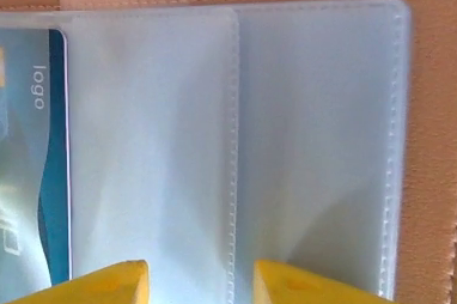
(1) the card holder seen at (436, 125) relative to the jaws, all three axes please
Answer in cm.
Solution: 4.0 cm to the right; 3.5 cm up; 0.1 cm forward
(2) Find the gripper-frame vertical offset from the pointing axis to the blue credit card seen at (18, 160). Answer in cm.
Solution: 0.4 cm up
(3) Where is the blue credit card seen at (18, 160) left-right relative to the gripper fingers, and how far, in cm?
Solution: 5.0 cm to the left
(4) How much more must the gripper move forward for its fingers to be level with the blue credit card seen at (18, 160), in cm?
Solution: 4.0 cm
